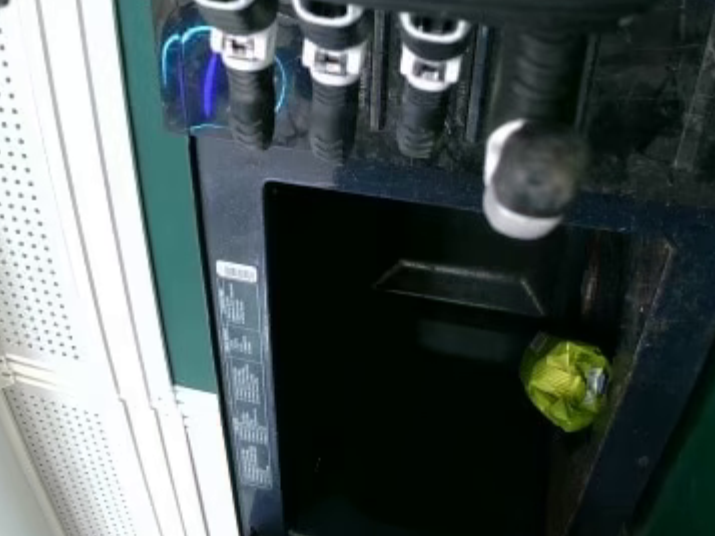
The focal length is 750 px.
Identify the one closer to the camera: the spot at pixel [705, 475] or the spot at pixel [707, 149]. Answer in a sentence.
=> The spot at pixel [707, 149] is closest.
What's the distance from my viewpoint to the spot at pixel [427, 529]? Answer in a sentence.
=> The spot at pixel [427, 529] sits about 0.51 m away.
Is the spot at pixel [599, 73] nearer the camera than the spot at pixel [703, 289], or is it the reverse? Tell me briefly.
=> Should be the spot at pixel [599, 73].
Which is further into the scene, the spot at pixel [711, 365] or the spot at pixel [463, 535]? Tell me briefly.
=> Probably the spot at pixel [463, 535].
